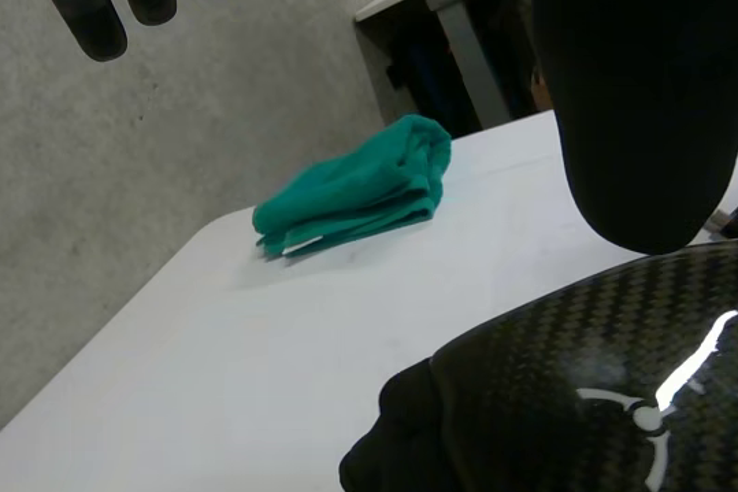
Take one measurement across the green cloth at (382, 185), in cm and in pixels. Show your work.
Physical size ≈ 24.7 cm
Opposite edges: (263, 250), (451, 148)
Apparent size = √((451 − 263)² + (250 − 148)²) = 214 px
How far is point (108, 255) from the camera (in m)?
0.765
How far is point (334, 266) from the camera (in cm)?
54.2
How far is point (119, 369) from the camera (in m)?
0.578
